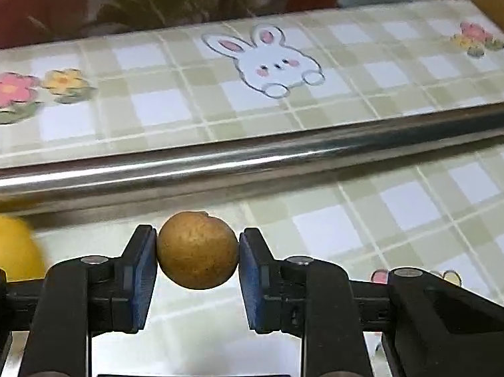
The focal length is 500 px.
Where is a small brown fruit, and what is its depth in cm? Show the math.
Location: (198, 251)
Edge pixels: (197, 211), (197, 290)
Apparent size = 290 − 211 = 79 px
Actual size ≈ 2.3 cm
Distance = focal length × actual size / apparent size = 500 × 2.3 / 79 = 14.6 cm
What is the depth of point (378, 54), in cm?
40.2
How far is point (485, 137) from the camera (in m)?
0.33
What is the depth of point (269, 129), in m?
0.32
